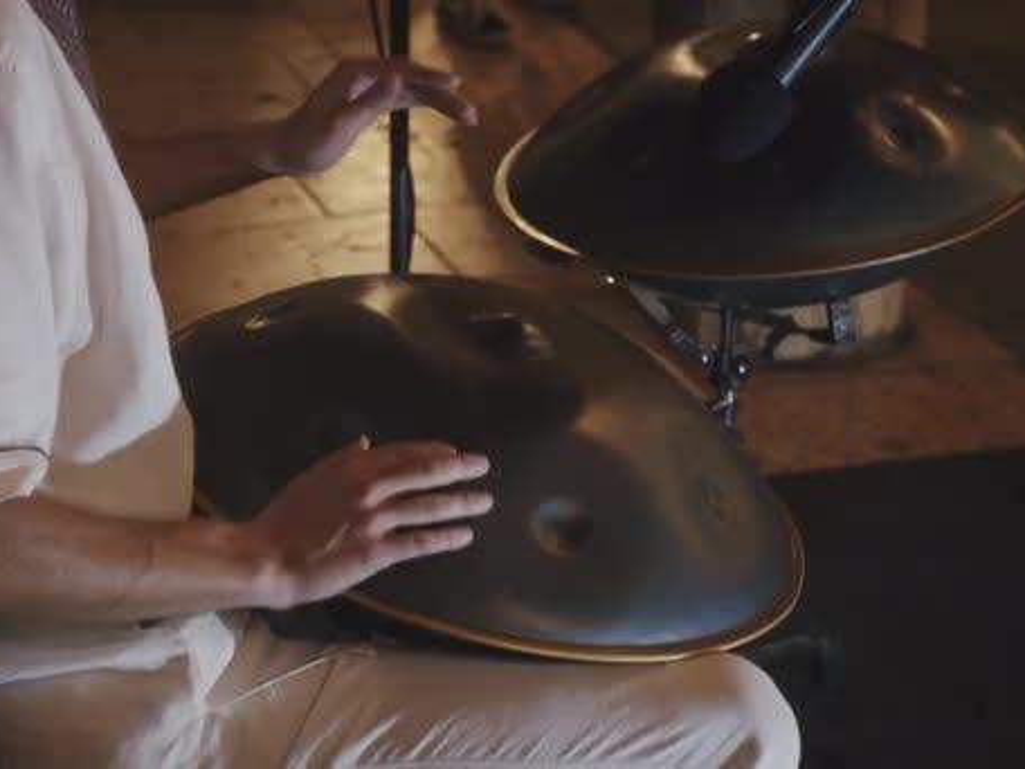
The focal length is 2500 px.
the handpan located at (551, 441) real-world length: 1.7 ft
